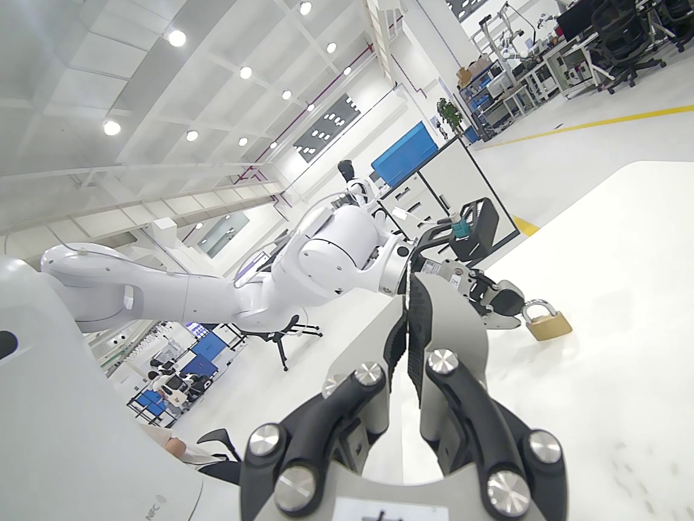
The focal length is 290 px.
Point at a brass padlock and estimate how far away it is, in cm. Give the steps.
Location: (546, 327)
Edge pixels: (529, 331), (556, 311)
Apparent size = sqrt((556 - 529)**2 + (331 - 311)**2) = 34 px
Real size ~ 4.0 cm
Distance = focal length * real size / apparent size = 290 * 4.0 / 34 = 34.1 cm
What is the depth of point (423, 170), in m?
2.05
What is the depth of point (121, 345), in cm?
453.2
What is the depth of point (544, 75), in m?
4.30
